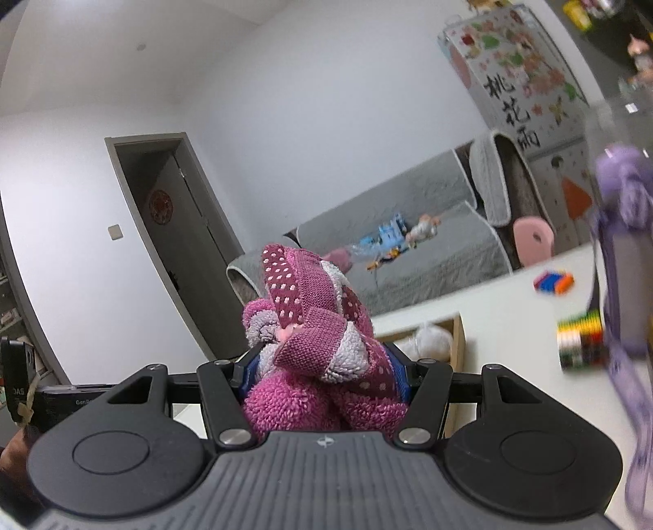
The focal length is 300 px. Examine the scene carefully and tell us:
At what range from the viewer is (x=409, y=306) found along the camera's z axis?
4.067 ft

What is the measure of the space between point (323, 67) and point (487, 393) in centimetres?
211.8

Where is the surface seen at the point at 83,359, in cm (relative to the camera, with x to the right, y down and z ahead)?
(-122.7, 41.7, 114.6)

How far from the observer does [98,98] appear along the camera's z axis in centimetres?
149.0

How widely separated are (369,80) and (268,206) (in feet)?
3.774

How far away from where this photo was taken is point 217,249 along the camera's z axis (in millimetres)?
2369

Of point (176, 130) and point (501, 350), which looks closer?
point (501, 350)

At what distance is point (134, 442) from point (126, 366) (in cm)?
172.3

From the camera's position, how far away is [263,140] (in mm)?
2003

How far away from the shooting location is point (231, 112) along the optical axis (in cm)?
201.1

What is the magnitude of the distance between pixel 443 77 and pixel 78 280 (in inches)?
92.70

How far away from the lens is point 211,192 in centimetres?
228.6

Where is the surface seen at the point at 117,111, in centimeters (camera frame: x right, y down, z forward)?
(-156.0, -125.3, 163.5)

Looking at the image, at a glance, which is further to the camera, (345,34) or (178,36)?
(178,36)

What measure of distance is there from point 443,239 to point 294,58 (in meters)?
1.580

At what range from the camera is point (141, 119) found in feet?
6.047

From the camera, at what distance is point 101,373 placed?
1204mm

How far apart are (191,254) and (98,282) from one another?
112.3cm

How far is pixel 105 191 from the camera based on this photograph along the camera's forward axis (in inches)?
58.74

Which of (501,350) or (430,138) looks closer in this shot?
(501,350)

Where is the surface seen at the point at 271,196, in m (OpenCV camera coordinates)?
(-0.385, -0.594, 2.135)

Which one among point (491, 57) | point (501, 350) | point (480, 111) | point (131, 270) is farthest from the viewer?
point (131, 270)

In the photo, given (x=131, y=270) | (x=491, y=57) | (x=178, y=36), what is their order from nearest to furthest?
(x=491, y=57) → (x=131, y=270) → (x=178, y=36)
